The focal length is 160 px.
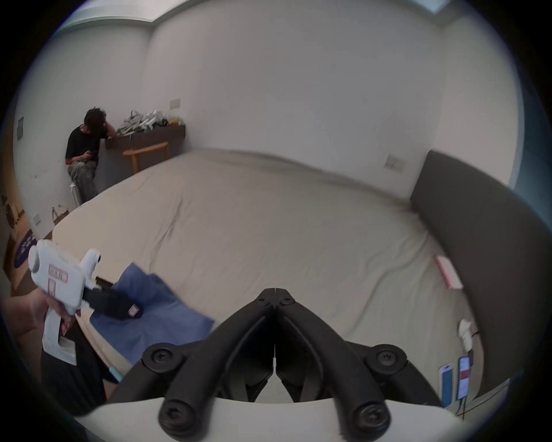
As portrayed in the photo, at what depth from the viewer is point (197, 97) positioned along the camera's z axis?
1167 millimetres

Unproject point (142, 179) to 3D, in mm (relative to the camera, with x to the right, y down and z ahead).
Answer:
(-807, -249, 750)

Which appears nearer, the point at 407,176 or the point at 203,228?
the point at 203,228

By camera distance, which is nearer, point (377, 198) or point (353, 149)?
point (377, 198)

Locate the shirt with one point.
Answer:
(168, 317)

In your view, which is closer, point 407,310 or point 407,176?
point 407,310

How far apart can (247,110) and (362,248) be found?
132.3 cm

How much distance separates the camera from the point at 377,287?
1.315ft

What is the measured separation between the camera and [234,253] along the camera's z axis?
44.3 centimetres

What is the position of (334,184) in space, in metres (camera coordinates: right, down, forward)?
(0.385, -0.241, 1.021)

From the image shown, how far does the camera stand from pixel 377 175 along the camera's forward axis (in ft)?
3.71

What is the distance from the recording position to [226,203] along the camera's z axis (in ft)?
2.13

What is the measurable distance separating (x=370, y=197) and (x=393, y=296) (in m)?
0.76

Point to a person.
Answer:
(84, 155)

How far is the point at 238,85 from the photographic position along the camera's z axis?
1041 mm

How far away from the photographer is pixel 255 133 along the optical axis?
4.100 ft

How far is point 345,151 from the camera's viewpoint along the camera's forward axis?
1.13 meters

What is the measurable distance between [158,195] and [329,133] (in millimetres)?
1195

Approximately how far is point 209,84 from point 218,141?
1.926 feet
